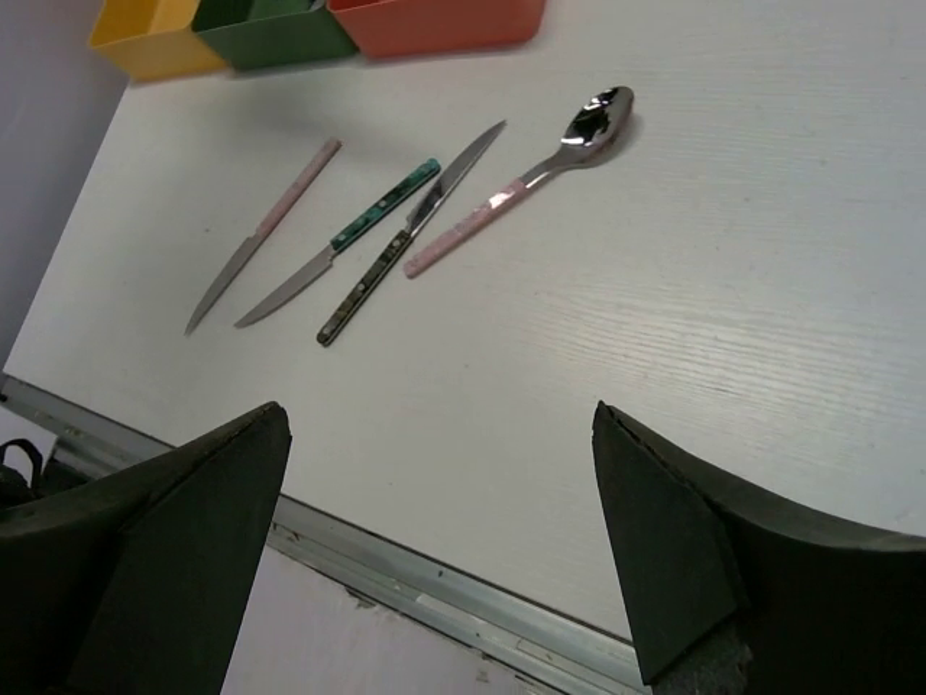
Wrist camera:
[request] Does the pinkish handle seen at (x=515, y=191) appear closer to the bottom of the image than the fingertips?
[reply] no
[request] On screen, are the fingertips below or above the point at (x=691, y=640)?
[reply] above
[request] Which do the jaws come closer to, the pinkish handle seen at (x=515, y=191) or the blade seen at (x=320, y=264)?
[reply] pinkish handle
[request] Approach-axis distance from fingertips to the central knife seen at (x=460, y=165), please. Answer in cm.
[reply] 33.0
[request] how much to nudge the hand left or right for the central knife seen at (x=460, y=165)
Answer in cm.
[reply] right 0.2
